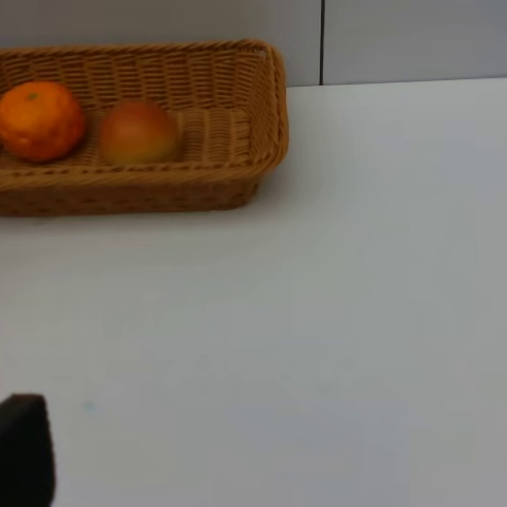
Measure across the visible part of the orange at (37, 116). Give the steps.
Physical size: about 6.6 cm
Endpoints: (25, 84), (53, 159)
Size in pixels = sqrt((53 - 25)^2 + (159 - 84)^2) = 80 px
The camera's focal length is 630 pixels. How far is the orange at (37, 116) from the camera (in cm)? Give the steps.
Depth = focal length * physical size / size in pixels = 630 * 6.6 / 80 = 52.0 cm
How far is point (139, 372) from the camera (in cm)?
42.2
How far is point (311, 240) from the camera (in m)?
0.50
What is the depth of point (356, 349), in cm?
42.8
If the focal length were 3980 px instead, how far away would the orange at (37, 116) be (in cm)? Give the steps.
Depth = focal length * physical size / size in pixels = 3980 * 6.6 / 80 = 328.4 cm
